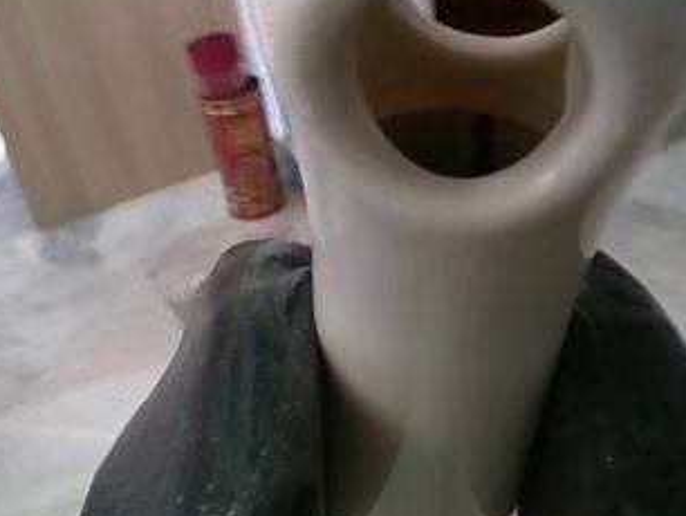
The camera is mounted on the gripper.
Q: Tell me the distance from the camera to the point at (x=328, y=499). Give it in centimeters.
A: 8.8 centimetres
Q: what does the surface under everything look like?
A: pale, marble-like surface
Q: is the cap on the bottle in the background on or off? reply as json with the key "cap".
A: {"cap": "on"}
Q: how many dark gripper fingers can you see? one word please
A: two
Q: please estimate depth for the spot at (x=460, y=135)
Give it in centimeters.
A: 7.0 centimetres
